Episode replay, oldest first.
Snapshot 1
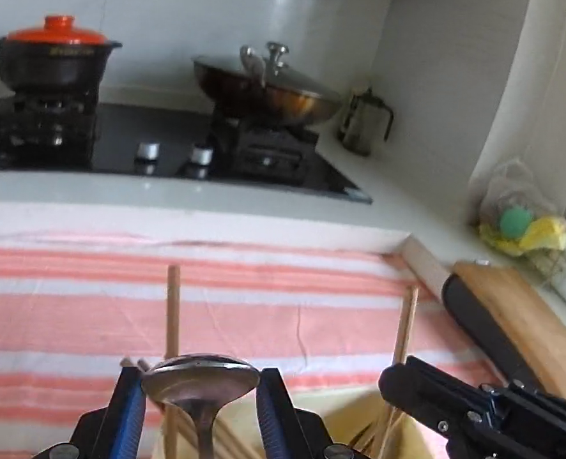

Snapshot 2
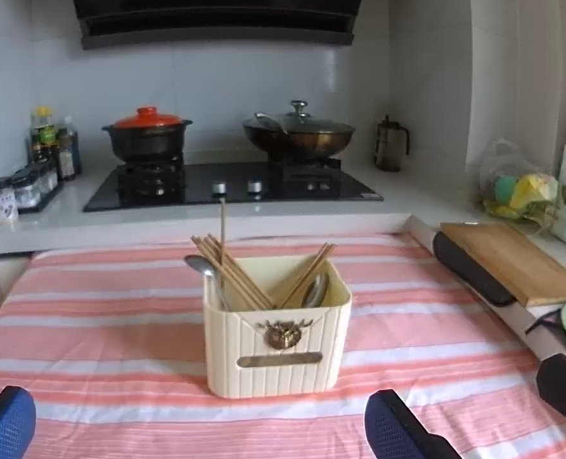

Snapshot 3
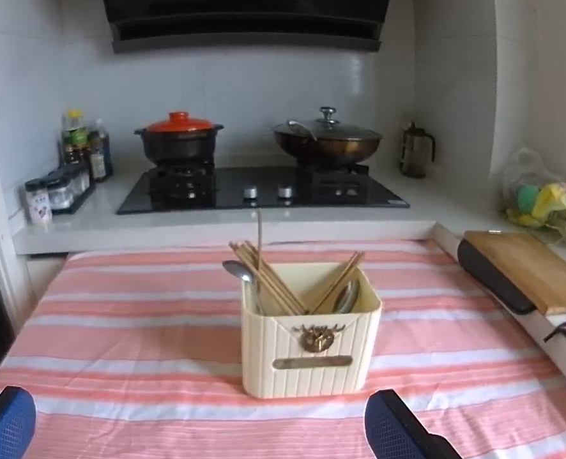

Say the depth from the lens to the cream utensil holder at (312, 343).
431 millimeters.
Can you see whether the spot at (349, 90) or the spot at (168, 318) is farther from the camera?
The spot at (349, 90).
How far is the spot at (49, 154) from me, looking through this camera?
1026 millimeters.
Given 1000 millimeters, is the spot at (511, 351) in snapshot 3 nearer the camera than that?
Yep.
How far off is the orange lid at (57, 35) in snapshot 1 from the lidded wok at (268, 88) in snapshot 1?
373 millimeters.
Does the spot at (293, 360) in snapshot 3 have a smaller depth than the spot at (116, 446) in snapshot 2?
Nope.
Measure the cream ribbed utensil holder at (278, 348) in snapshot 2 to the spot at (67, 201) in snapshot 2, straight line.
790 millimeters.
